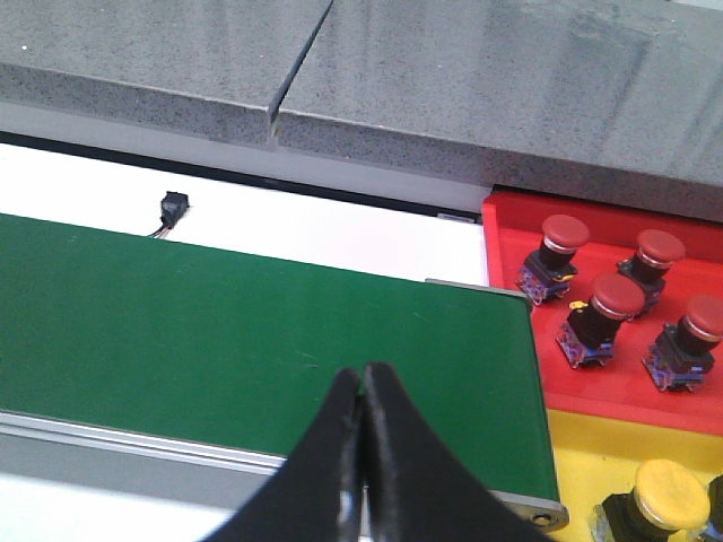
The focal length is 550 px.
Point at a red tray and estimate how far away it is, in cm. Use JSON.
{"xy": [618, 390], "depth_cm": 43.3}
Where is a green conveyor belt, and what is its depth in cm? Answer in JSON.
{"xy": [133, 333], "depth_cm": 34.1}
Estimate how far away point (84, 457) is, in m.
0.311
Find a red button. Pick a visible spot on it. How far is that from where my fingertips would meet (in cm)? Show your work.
Where the fingertips would meet: pixel (368, 409), depth: about 11.7 cm
Red button: pixel (563, 230), depth: about 45.4 cm
Ahead = object depth - fingertip depth = 45.4 - 11.7 = 33.7 cm
Right of the fingertips: about 16.1 cm
Down from the fingertips: about -5.5 cm
Distance = sqrt(ahead^2 + right^2 + down^2) = sqrt(33.7^2 + 16.1^2 + (-5.5)^2) = 37.8 cm
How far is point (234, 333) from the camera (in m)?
0.350
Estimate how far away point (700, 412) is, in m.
0.426
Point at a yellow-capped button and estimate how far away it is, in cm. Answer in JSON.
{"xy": [671, 497], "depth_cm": 29.3}
